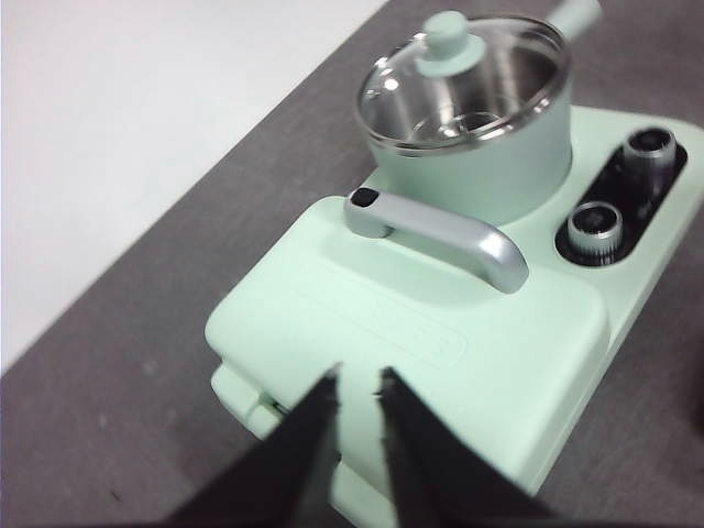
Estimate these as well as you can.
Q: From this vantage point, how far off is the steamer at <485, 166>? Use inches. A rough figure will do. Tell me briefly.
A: Roughly 13 inches from the viewpoint.
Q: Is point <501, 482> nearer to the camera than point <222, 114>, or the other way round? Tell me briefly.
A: point <501, 482>
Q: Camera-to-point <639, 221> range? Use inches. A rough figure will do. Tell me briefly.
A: That's 14 inches.
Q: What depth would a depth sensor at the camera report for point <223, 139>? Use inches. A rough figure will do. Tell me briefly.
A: Its depth is about 28 inches.
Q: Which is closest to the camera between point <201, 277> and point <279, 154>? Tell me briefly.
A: point <201, 277>
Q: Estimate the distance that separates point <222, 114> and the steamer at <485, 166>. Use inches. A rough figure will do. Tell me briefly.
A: Estimated: 19 inches.
